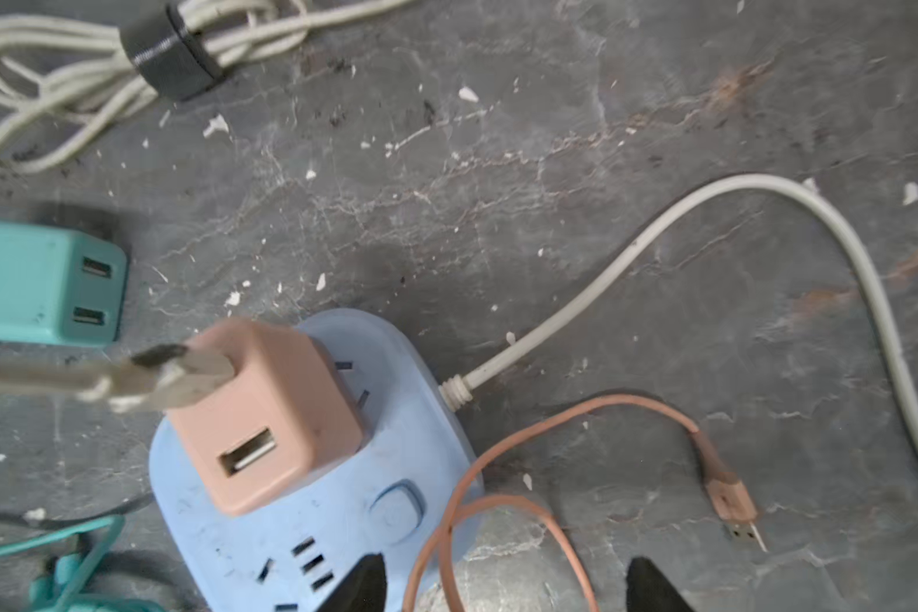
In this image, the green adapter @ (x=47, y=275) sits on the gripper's left.
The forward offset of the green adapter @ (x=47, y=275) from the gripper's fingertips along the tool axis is 2.9 in.
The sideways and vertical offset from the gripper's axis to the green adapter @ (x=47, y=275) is 6.6 in to the left and 1.9 in up.
